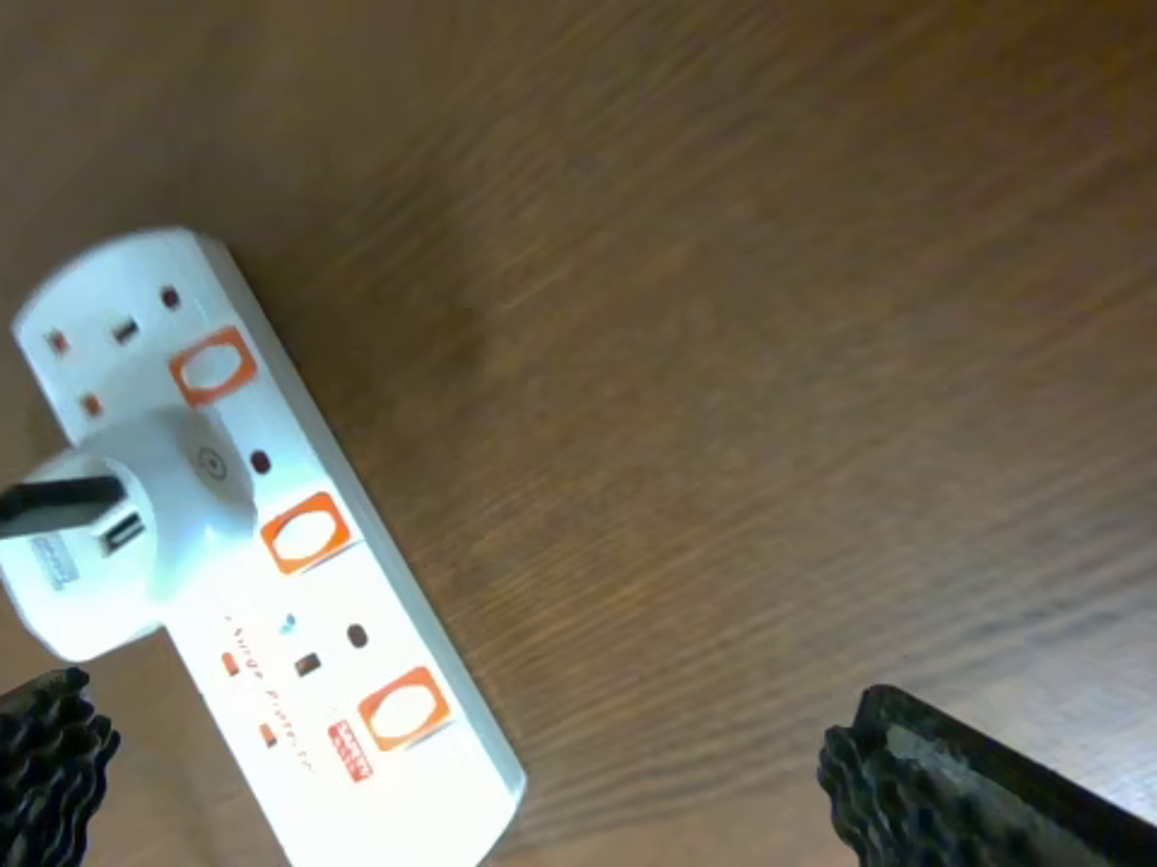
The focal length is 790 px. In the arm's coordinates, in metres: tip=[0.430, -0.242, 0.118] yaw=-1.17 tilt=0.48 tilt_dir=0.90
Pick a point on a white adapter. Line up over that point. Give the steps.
White adapter: at (239, 555)
Spot straight below the gripper: (592, 552)
Offset right in the image ≈ -0.087 m
Offset up in the image ≈ 0.001 m
Image right, in the arm's axes = (cos(yaw), sin(yaw)) = (cos(-1.17), sin(-1.17)) = (0.390, -0.921)
Image up, in the arm's axes = (-sin(yaw), cos(yaw)) = (0.921, 0.390)
Move = offset right × image right + offset up × image up = -0.087 × (0.390, -0.921) + 0.001 × (0.921, 0.390) = (-0.033, 0.081) m
Goal = tip + move = (0.430, -0.242) + (-0.033, 0.081) = (0.397, -0.161) m
Length of the move = √((-0.033)² + 0.081²) = 0.087 m
Lined up before moving (within 0.02 m)? 0.087 ≥ 0.02, so no
